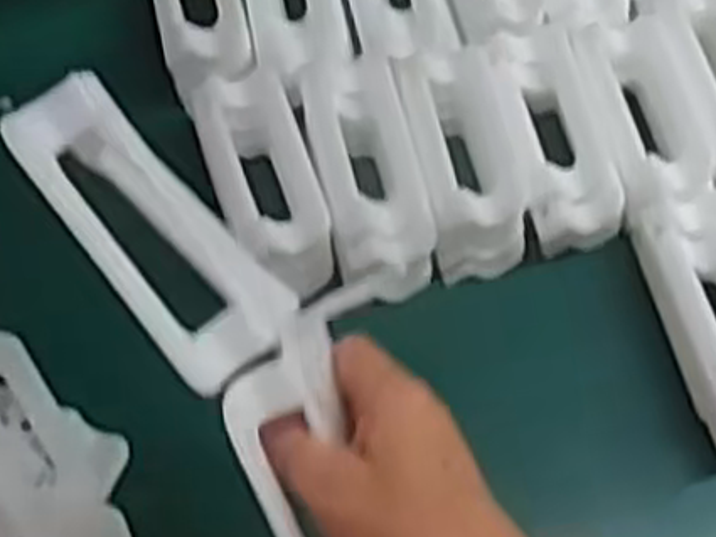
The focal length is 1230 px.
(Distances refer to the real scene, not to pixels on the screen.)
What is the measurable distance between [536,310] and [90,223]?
341mm

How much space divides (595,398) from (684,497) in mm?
72

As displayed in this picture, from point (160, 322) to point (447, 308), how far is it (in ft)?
0.979

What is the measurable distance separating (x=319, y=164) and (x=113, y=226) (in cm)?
26.6

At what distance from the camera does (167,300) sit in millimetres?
433

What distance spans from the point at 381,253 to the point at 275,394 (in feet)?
0.715

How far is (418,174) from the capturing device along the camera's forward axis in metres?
0.668

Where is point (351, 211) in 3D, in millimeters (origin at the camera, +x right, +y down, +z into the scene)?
(-3, -31, 660)

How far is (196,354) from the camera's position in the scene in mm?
430

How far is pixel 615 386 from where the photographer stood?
2.223ft

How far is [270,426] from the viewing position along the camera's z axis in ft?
1.476

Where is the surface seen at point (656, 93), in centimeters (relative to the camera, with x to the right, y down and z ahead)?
(17.5, -10.3, 70.7)

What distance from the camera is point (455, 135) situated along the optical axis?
73.1 centimetres

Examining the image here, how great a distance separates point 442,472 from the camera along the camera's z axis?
0.436 metres

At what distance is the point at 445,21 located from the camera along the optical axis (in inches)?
28.83

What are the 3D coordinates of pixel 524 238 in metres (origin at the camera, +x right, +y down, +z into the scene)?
(0.095, -0.017, 0.695)

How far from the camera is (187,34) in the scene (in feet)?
2.322
